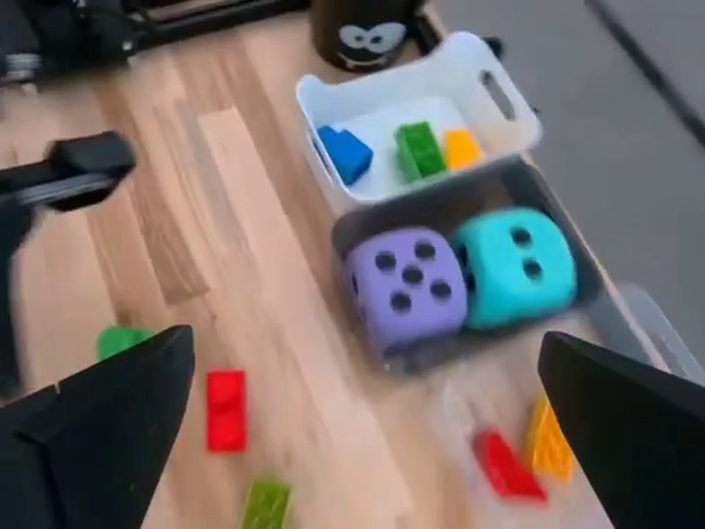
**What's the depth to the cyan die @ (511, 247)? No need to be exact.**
375 mm.

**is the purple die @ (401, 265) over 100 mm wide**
No.

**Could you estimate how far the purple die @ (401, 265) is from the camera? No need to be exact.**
362 mm.

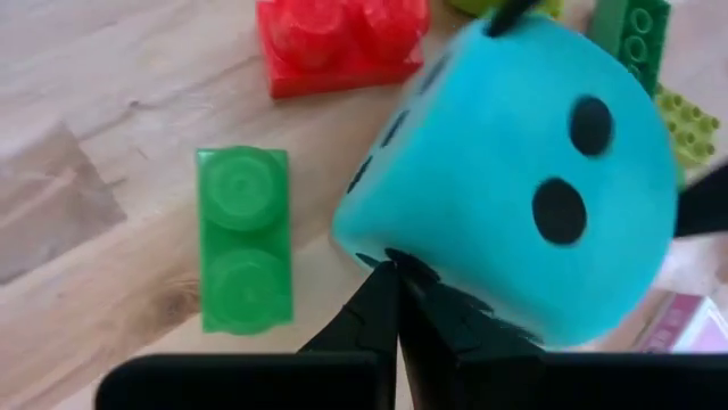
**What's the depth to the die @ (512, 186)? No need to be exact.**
98 mm.

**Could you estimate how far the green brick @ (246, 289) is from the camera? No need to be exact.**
111 mm.

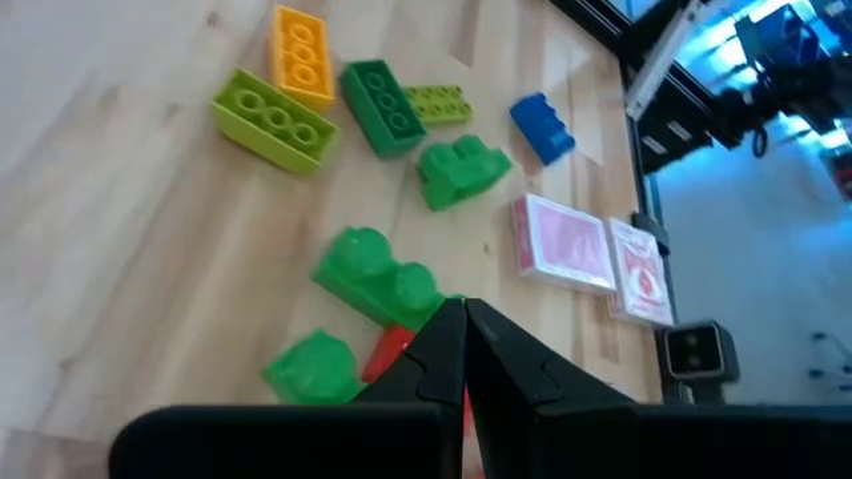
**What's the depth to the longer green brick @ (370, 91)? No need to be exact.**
288 mm.

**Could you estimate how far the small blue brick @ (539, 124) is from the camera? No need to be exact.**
387 mm.

